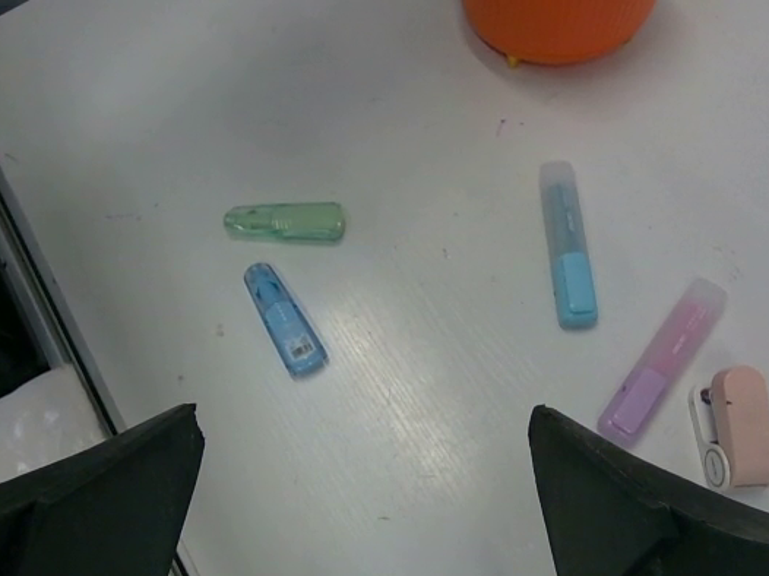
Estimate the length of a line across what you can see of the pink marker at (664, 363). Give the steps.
True span ≈ 2.5 cm
Edges: (645, 350), (680, 374)
Span in pixels = √((680 − 645)² + (374 − 350)²) = 42 px
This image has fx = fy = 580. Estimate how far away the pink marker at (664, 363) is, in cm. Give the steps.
Distance from the camera = focal length × true span / span in pixels = 580 × 2.5 / 42 = 34.5 cm
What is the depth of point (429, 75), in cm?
44.1
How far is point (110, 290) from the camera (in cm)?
40.3
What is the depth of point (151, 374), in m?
0.379
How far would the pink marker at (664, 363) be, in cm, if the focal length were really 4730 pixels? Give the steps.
Distance from the camera = focal length × true span / span in pixels = 4730 × 2.5 / 42 = 281.5 cm
